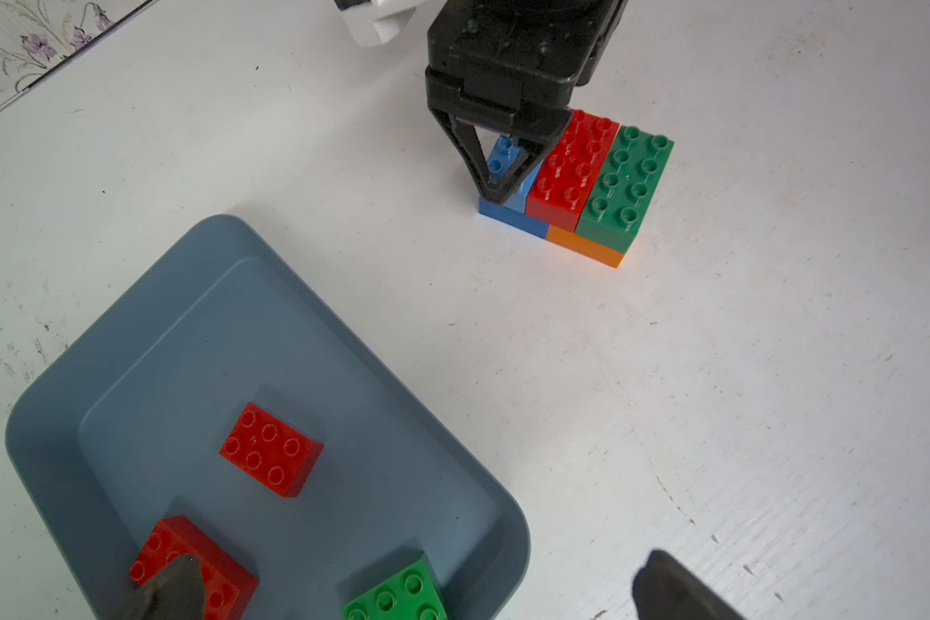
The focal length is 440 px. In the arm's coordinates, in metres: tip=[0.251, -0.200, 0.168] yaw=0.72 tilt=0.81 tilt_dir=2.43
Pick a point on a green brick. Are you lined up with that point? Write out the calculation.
Green brick: at (397, 615)
Going straight down, the gripper lands at: (466, 522)
Gap right in the image ≈ -0.034 m
Gap up in the image ≈ -0.039 m
Image right, in the arm's axes = (cos(yaw), sin(yaw)) = (cos(0.72), sin(0.72)) = (0.752, 0.659)
Image up, in the arm's axes = (-sin(yaw), cos(yaw)) = (-0.659, 0.752)
Move = gap right × image right + gap up × image up = -0.034 × (0.752, 0.659) + (-0.039) × (-0.659, 0.752) = (0.000, -0.052) m
Goal = tip + move = (0.251, -0.200) + (0.000, -0.052) = (0.251, -0.252) m
Distance to move = √(0.000² + (-0.052)²) = 0.052 m
Lined up (within 0.02 m)? 0.052 ≥ 0.02, so no
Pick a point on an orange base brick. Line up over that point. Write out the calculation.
Orange base brick: at (558, 235)
Going straight down, the gripper lands at: (466, 522)
Gap right in the image ≈ 0.063 m
Gap up in the image ≈ 0.156 m
Image right, in the arm's axes = (cos(yaw), sin(yaw)) = (cos(0.72), sin(0.72)) = (0.752, 0.659)
Image up, in the arm's axes = (-sin(yaw), cos(yaw)) = (-0.659, 0.752)
Move = gap right × image right + gap up × image up = 0.063 × (0.752, 0.659) + 0.156 × (-0.659, 0.752) = (-0.055, 0.159) m
Goal = tip + move = (0.251, -0.200) + (-0.055, 0.159) = (0.196, -0.041) m
Distance to move = √((-0.055)² + 0.159²) = 0.168 m
Lined up before the move (within 0.02 m)? 0.168 ≥ 0.02, so no
